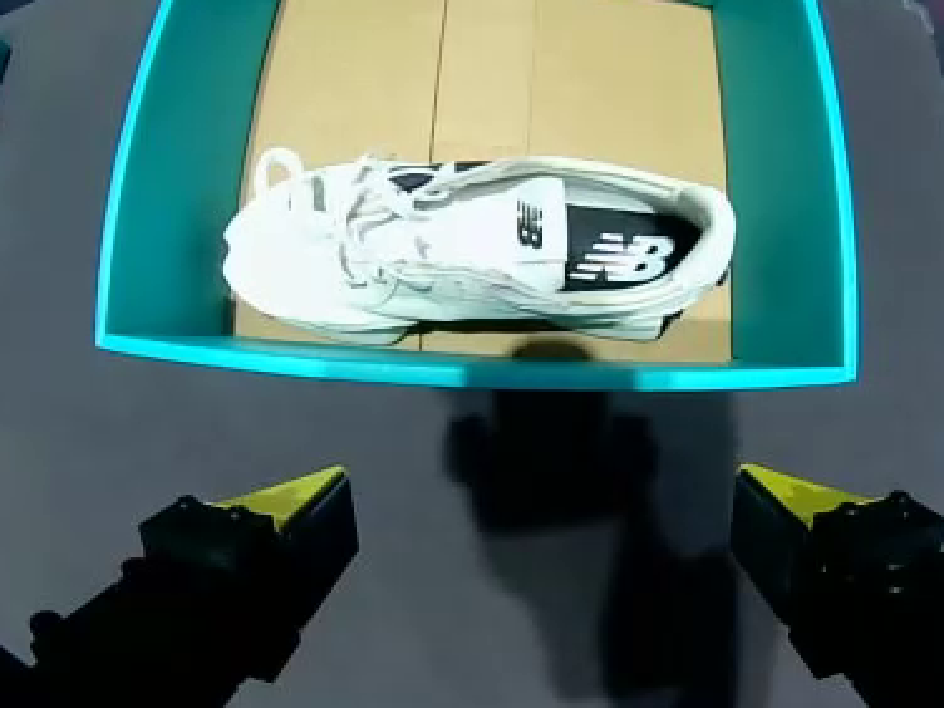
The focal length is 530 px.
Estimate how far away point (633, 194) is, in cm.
28.2
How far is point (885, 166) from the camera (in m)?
0.389
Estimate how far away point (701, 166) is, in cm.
36.7
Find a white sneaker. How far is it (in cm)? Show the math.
Position in the image: (367, 249)
Endpoints: (476, 319), (482, 163)
Apparent span = sqrt((482 - 476)^2 + (319 - 163)^2) = 156 px
True span ≈ 7.5 cm
Distance = focal length * true span / apparent span = 530 * 7.5 / 156 = 25.5 cm
